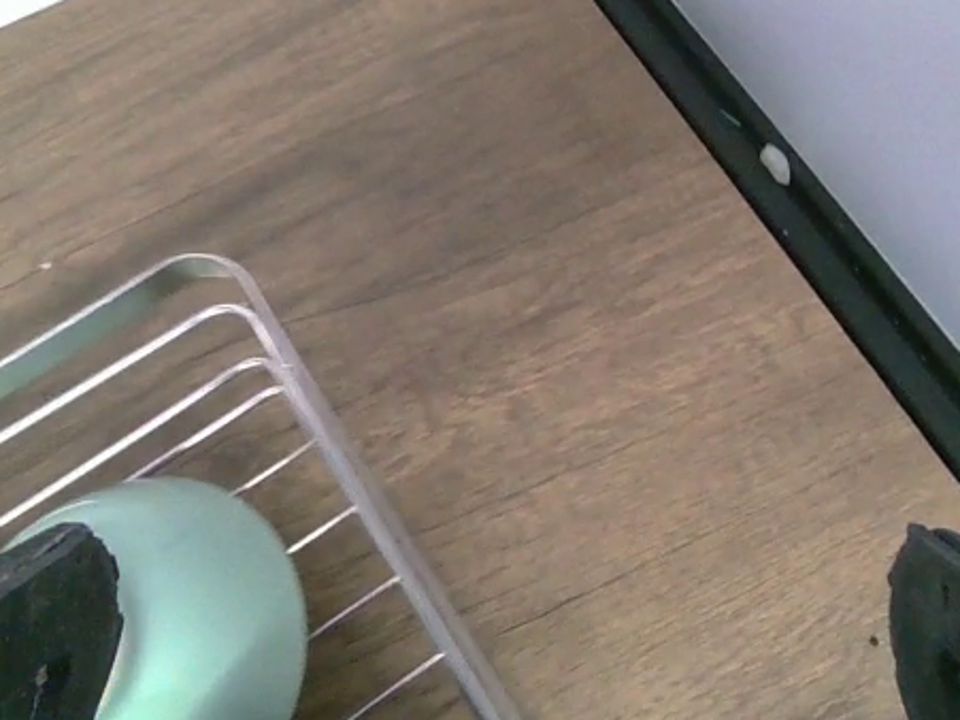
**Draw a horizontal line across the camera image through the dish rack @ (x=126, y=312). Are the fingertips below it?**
yes

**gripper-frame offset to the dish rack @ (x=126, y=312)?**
left by 11.6 cm, then down by 4.6 cm, then forward by 15.4 cm

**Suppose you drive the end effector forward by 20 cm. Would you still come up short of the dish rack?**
no

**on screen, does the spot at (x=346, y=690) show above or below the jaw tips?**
below

